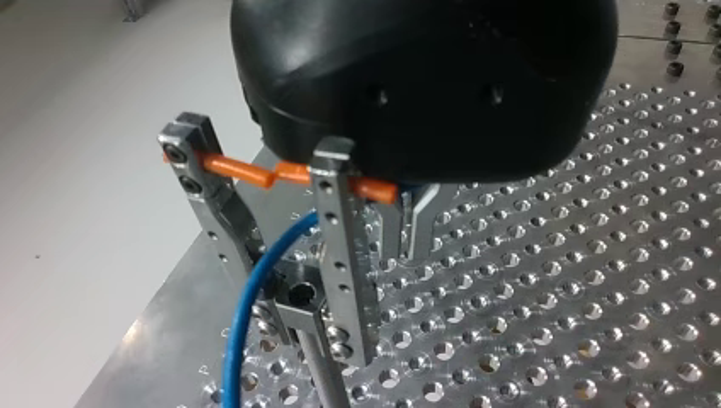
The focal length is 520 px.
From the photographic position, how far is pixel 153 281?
4.091 ft

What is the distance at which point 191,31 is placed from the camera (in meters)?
1.97

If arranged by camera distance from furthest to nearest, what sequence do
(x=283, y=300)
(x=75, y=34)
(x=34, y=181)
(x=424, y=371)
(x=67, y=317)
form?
(x=75, y=34)
(x=34, y=181)
(x=67, y=317)
(x=424, y=371)
(x=283, y=300)

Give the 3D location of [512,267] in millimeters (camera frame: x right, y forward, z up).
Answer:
(77, 271, -25)

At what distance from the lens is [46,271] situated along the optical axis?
1.30 meters

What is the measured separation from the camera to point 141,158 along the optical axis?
1.53 metres

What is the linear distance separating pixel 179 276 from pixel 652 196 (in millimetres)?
266

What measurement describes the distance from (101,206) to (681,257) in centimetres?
146.3

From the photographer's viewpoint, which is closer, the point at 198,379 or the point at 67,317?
the point at 198,379

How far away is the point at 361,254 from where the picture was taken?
0.09m

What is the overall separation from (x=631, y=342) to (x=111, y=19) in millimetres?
2373

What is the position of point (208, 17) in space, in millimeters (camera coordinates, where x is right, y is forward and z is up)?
(-616, 2022, 789)

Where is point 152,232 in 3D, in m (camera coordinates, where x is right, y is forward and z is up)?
(-0.555, 1.344, -0.031)

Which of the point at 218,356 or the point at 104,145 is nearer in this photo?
the point at 218,356

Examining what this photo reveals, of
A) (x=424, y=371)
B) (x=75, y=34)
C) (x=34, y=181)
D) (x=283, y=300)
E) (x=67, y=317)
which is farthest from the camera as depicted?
(x=75, y=34)

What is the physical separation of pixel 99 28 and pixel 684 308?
2342 mm

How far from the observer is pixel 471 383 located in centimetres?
23.0

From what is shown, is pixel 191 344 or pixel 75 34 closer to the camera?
pixel 191 344

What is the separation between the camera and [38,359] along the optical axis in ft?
3.75

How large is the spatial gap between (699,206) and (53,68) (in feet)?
7.17

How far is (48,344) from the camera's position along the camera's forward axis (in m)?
1.17

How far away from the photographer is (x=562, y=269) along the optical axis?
26.7 cm
